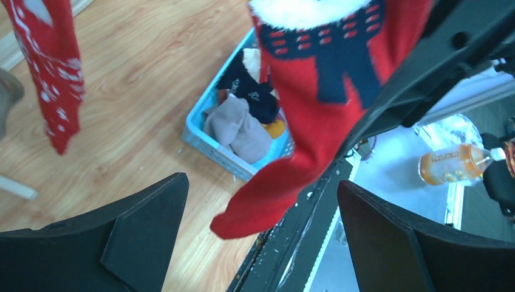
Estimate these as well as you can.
How much approach distance remains between the fingertips and the red sock at (x=328, y=84)?
Answer: 0.008 m
Am I to the right of the red sock at (x=328, y=84), meaning I should slide left?
Options: Yes | No
Answer: No
